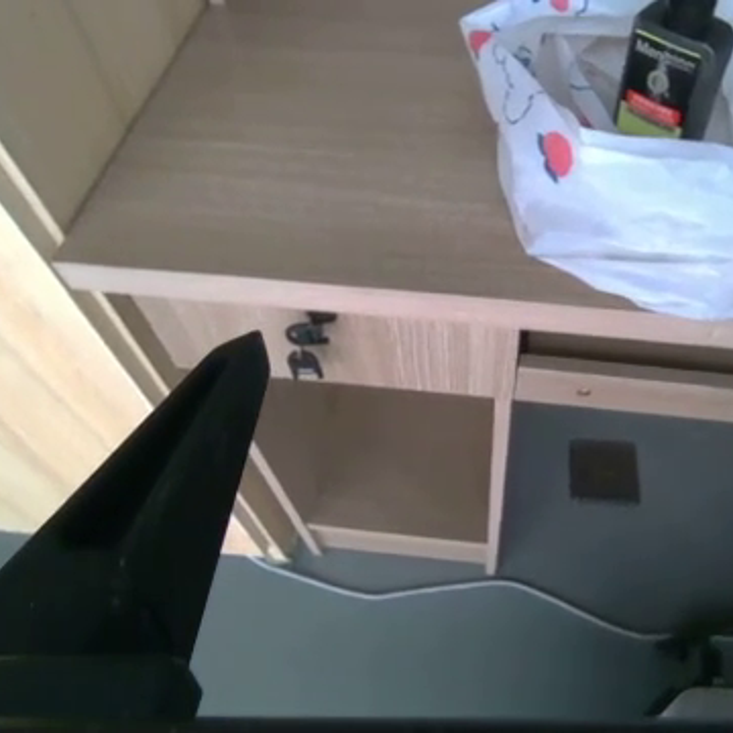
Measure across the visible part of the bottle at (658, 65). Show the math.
Actual span: about 6.4 cm
Endpoints: (625, 58), (720, 78)
Span in pixels = sqrt((720 - 625)^2 + (78 - 58)^2) = 97 px
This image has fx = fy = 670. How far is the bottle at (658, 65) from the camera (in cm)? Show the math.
Depth = focal length * actual span / span in pixels = 670 * 6.4 / 97 = 44.2 cm
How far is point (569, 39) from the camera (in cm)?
52.8
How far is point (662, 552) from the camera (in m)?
1.065
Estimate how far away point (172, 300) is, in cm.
48.5
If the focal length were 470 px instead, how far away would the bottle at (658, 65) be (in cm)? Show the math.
Depth = focal length * actual span / span in pixels = 470 * 6.4 / 97 = 31.0 cm
